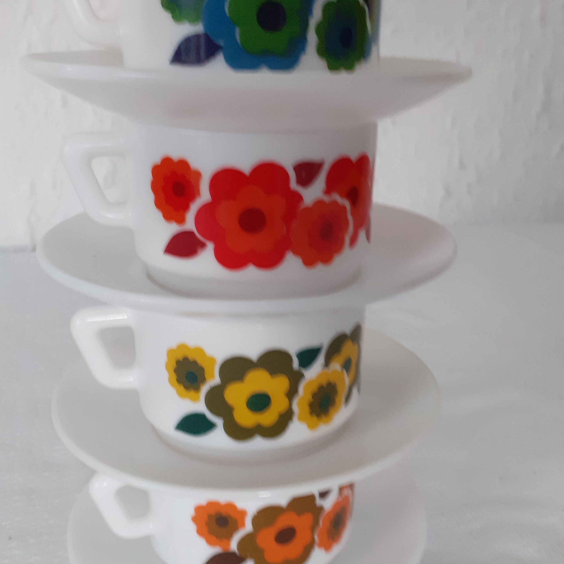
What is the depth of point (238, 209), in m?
0.215
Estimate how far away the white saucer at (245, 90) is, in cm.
22.9
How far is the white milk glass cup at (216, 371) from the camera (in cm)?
25.9
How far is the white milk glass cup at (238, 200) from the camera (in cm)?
24.2
